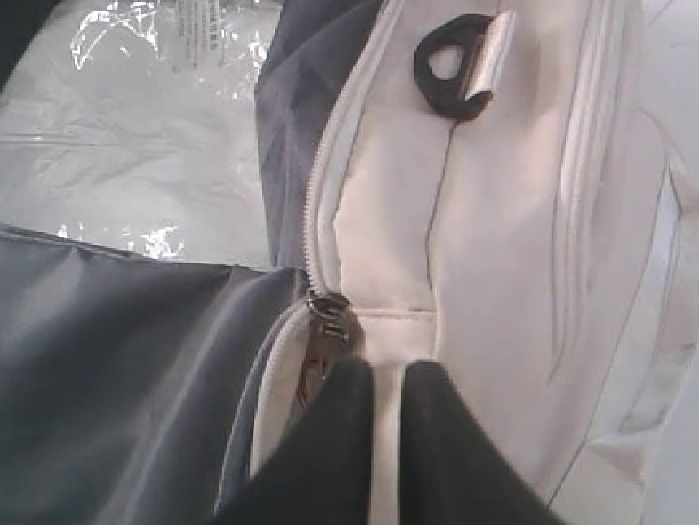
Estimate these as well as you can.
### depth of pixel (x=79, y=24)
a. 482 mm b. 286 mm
a

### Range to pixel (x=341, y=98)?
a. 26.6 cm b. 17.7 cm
a

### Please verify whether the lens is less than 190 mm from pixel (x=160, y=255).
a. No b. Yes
a

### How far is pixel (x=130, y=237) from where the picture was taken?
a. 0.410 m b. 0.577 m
a

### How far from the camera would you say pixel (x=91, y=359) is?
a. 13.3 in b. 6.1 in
a

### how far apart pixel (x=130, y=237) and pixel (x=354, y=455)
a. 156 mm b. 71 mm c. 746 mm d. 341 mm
d

